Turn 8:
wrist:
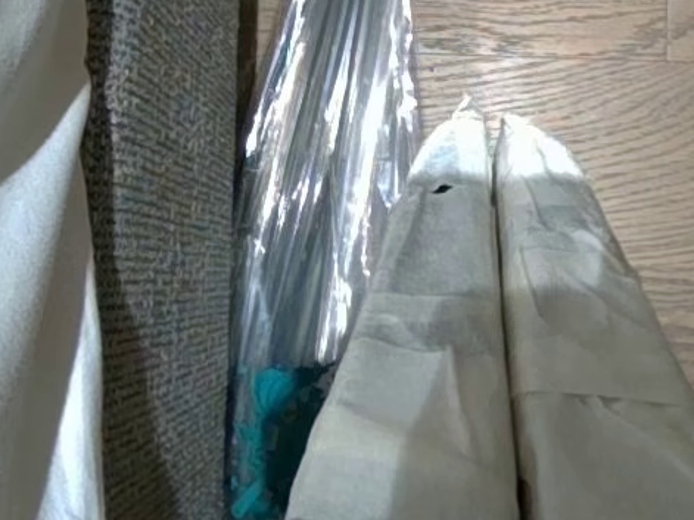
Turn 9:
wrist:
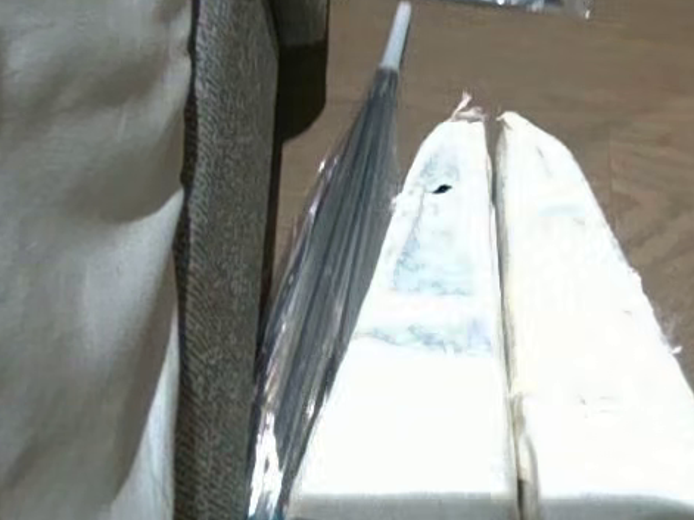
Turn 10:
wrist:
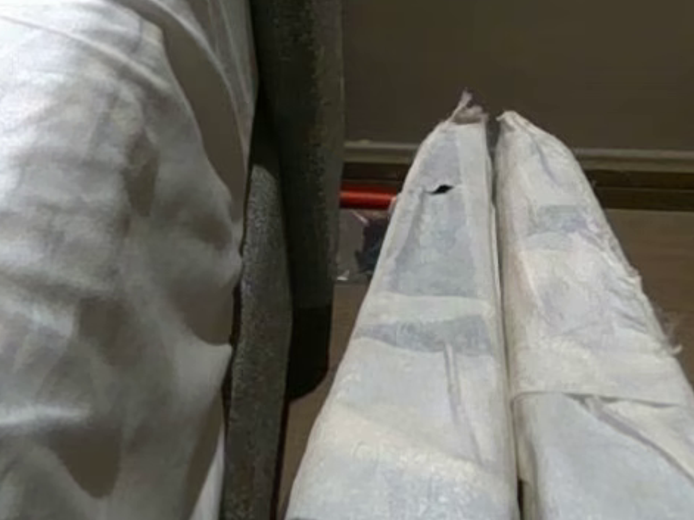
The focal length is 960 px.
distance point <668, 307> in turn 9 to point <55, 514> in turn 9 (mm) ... 554
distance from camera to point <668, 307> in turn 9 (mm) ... 725
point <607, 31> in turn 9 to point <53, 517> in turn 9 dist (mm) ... 667
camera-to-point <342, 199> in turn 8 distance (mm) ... 565
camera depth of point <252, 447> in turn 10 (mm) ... 601
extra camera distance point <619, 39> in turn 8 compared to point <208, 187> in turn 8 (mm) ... 168
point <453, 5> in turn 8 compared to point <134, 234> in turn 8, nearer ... point <134, 234> in turn 8
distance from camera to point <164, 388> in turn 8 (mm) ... 373
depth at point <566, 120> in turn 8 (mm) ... 609
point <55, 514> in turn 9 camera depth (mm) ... 281
